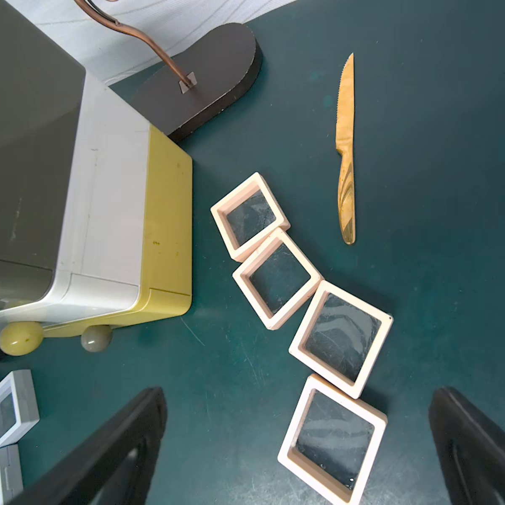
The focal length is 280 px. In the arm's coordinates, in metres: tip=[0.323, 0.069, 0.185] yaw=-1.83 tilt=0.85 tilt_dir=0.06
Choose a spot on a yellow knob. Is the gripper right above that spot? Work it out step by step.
Yellow knob: at (23, 335)
Spot straight below the gripper: (359, 377)
Error right in the image ~ -0.269 m
Error up in the image ~ 0.027 m
Image right, in the arm's axes = (cos(yaw), sin(yaw)) = (cos(-1.83), sin(-1.83)) = (-0.256, -0.967)
Image up, in the arm's axes = (-sin(yaw), cos(yaw)) = (0.967, -0.256)
Move = error right * image right + error up * image up = -0.269 * (-0.256, -0.967) + 0.027 * (0.967, -0.256) = (0.095, 0.253) m
New position = tip + move = (0.323, 0.069) + (0.095, 0.253) = (0.418, 0.322) m
Length of the move = sqrt(0.095**2 + 0.253**2) = 0.270 m
Lined up (within 0.02 m)? 0.270 >= 0.02, so no
